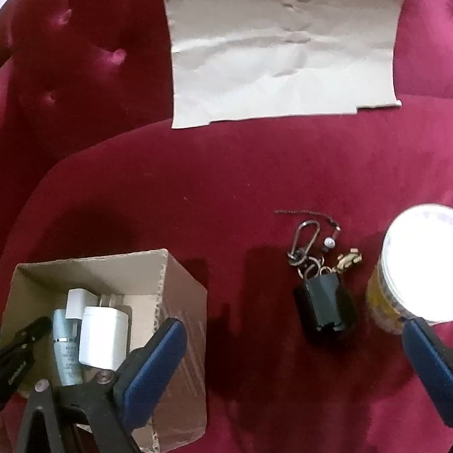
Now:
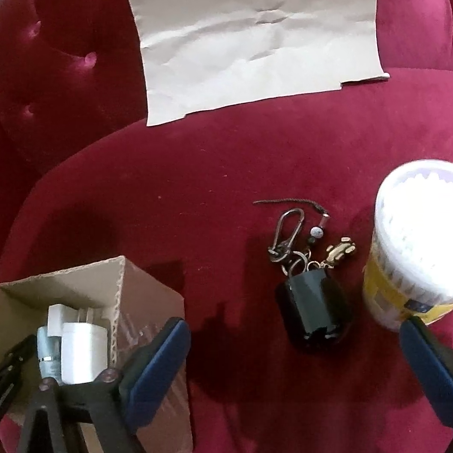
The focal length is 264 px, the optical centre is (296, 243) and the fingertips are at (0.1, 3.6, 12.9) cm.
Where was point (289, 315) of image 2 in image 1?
[304, 313]
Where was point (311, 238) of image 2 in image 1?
[324, 247]
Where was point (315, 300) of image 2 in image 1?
[329, 300]
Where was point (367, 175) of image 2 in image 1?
[376, 196]
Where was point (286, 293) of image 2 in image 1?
[303, 293]
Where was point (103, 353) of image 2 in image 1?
[124, 337]
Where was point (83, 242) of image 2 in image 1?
[103, 231]
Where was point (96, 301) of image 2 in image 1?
[118, 288]
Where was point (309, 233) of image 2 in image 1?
[323, 243]
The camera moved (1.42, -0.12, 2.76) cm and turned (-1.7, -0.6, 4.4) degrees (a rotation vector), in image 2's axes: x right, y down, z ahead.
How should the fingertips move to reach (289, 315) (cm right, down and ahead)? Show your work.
In image 1: (304, 313)
Lens distortion: small
Corrected for the turn = (304, 313) rotated by (1.7, 0.6, -4.4) degrees = (312, 304)
Shift in x = 312 - 289 = 23 px
Pixels from centre = 312 - 296 = 16 px
Depth = (focal length * move right - pixels from centre * move ahead) / shift = (264 * 1.42 - 16 * 2.76) / 23 = (374.88 - 44.16) / 23 = 330.72 / 23 = 14.4 cm
Right of the camera = (x - centre x) * depth / focal length = (289 - 296) * 14.4 / 264 = -0.4 cm
Down from the camera = (y - centre y) * depth / focal length = (315 - 243) * 14.4 / 264 = 3.9 cm
Offset = (right, down, depth) - fingertips = (-0.4, 3.9, 14.4) - (0.1, 3.6, 12.9) = (-0.5, 0.3, 1.5) cm
Between the fingers? maybe
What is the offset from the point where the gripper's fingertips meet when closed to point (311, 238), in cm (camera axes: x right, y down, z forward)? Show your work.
In image 1: (324, 247)
Lens distortion: small
Corrected for the turn = (324, 247) rotated by (1.7, 0.6, -4.4) degrees = (327, 237)
Shift in x = 327 - 311 = 16 px
Pixels from centre = 327 - 296 = 31 px
Depth = (focal length * move right - pixels from centre * move ahead) / shift = (264 * 1.42 - 31 * 2.76) / 16 = (374.88 - 85.56) / 16 = 289.32 / 16 = 18.1 cm
Right of the camera = (x - centre x) * depth / focal length = (311 - 296) * 18.1 / 264 = 1.0 cm
Down from the camera = (y - centre y) * depth / focal length = (238 - 243) * 18.1 / 264 = -0.3 cm
Offset = (right, down, depth) - fingertips = (1.0, -0.3, 18.1) - (0.1, 3.6, 12.9) = (0.9, -3.9, 5.2) cm
Between the fingers? no
